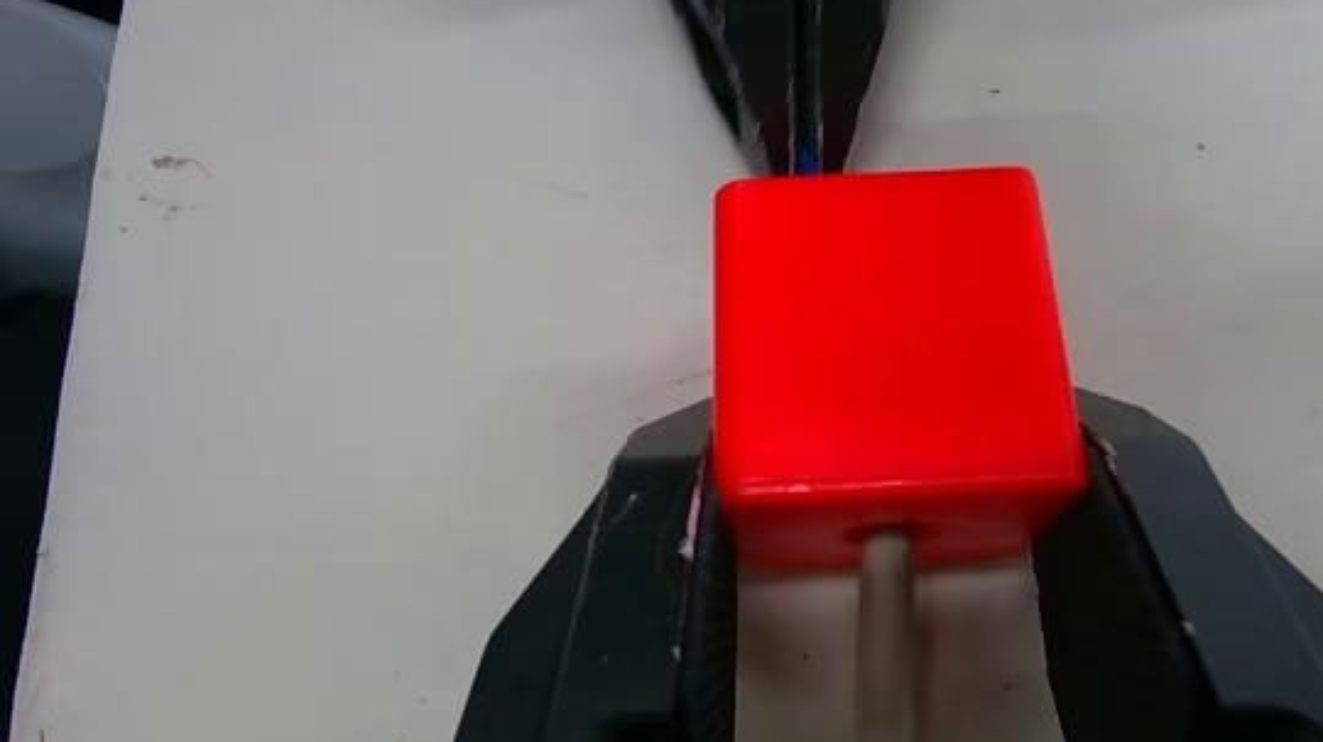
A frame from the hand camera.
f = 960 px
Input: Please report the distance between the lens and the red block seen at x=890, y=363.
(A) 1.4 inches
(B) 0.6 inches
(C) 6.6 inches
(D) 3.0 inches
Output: D
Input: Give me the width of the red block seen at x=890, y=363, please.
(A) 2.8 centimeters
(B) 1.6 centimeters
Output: A
